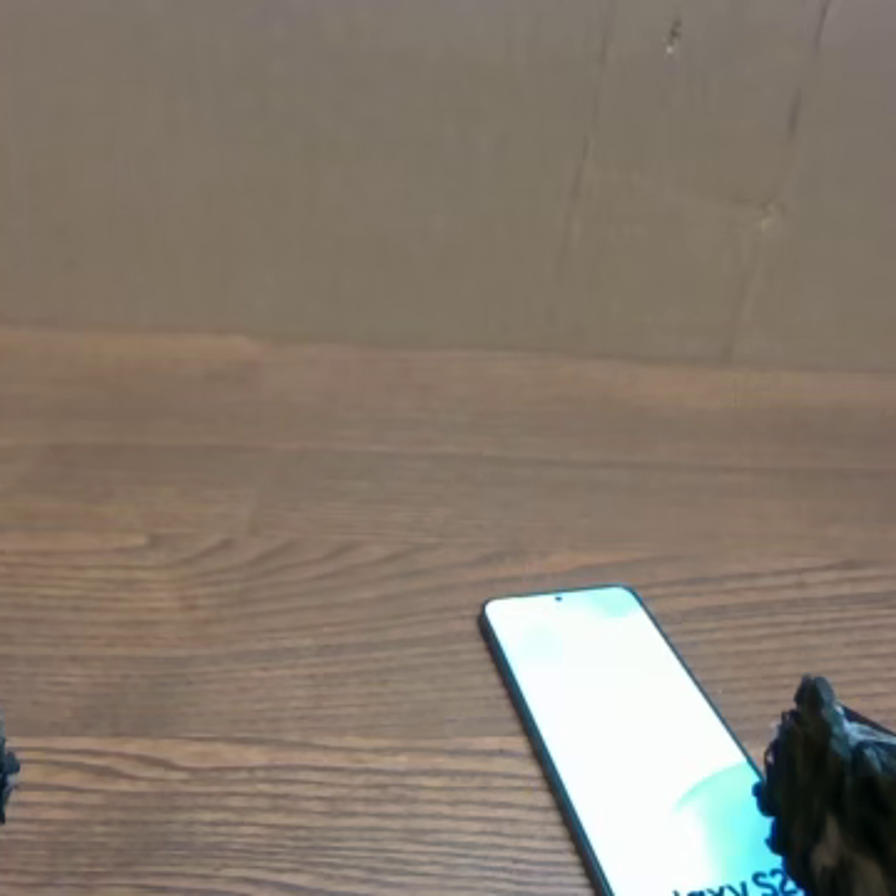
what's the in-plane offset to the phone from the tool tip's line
9.0 cm to the right, 16.3 cm down
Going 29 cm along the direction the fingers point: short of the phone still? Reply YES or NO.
NO
